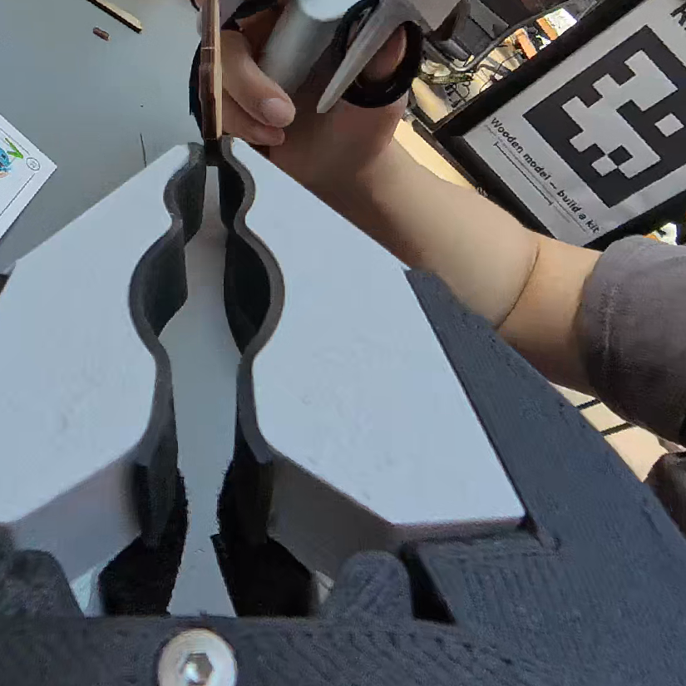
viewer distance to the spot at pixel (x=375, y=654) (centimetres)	5.8
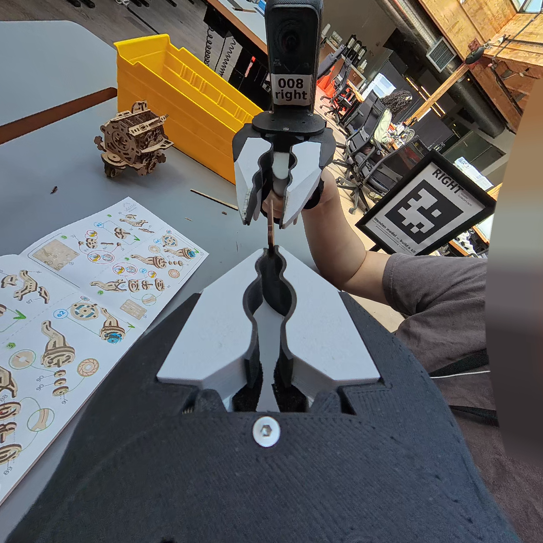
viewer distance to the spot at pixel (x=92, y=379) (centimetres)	20.4
